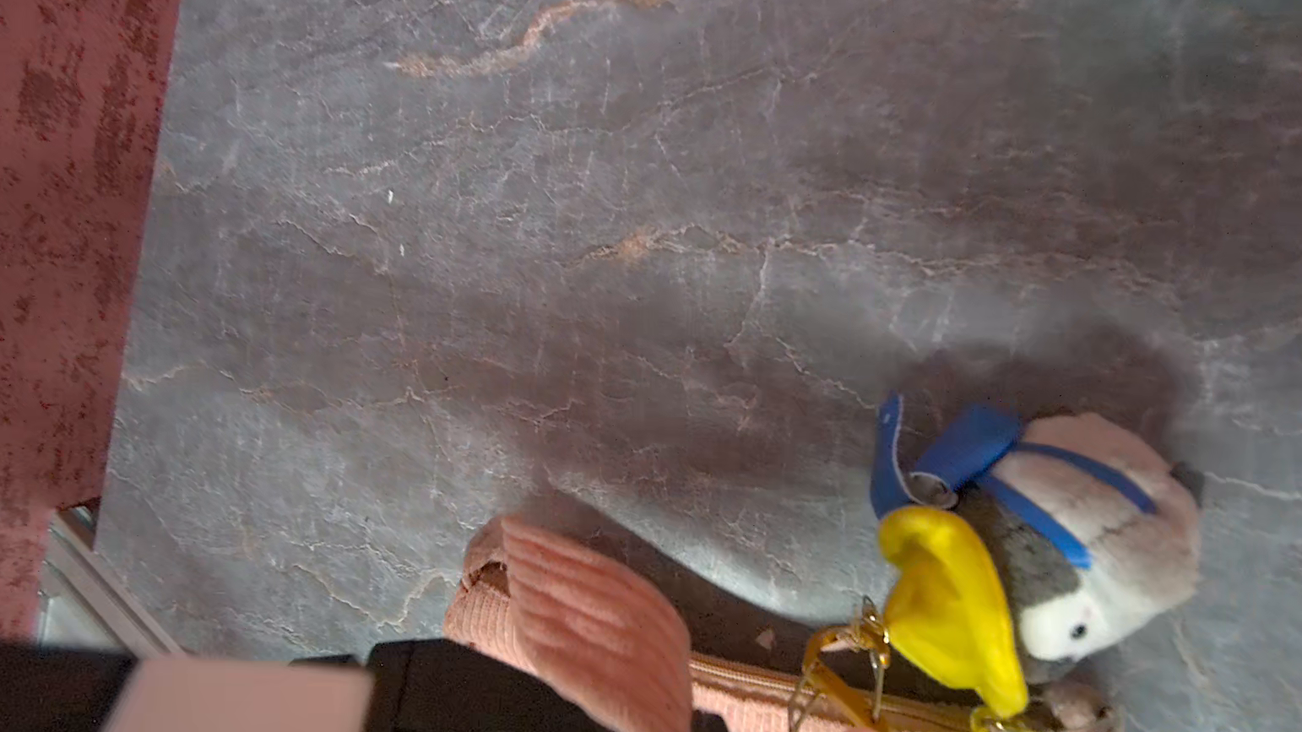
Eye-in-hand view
### Check whether the width of the yellow charm is under 0.59 inches. Yes or no?
no

### Whats the length of the yellow charm
A rough figure will do.
2 inches

### how far away is the yellow charm from the camera in this shot
A rough figure will do.
6 inches

